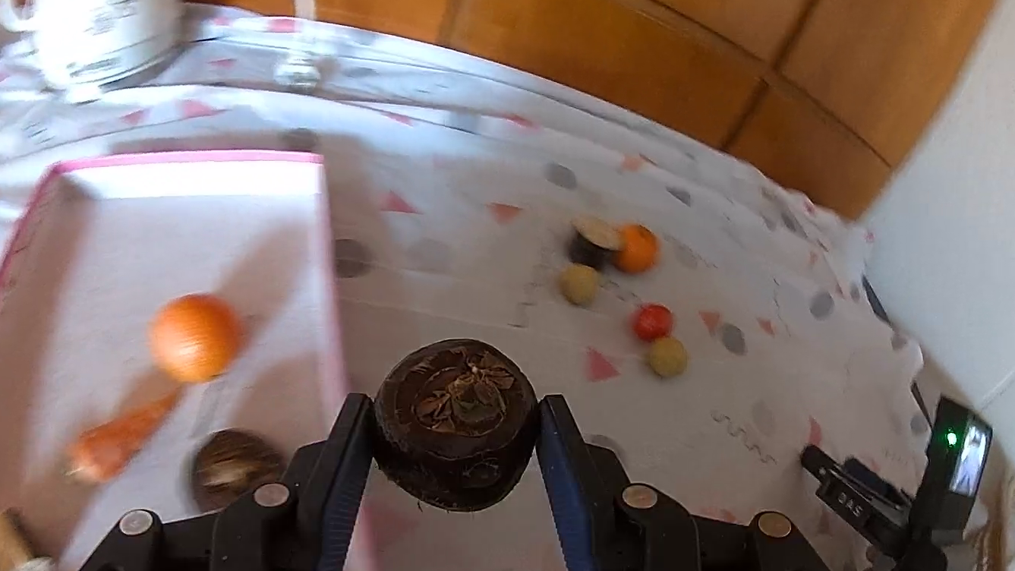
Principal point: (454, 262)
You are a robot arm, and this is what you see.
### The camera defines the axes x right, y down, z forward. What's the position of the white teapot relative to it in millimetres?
-291, -235, 254

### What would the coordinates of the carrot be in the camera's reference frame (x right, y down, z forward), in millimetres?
-138, 63, 147

